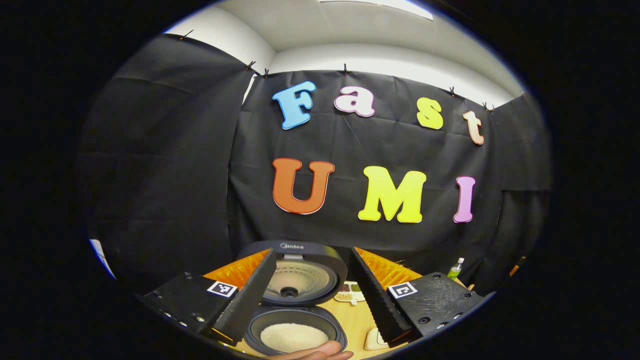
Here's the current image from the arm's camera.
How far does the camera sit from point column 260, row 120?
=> 31.7in
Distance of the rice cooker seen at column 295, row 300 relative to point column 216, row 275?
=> 12.3in
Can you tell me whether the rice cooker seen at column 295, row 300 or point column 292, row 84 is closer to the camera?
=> The rice cooker seen at column 295, row 300
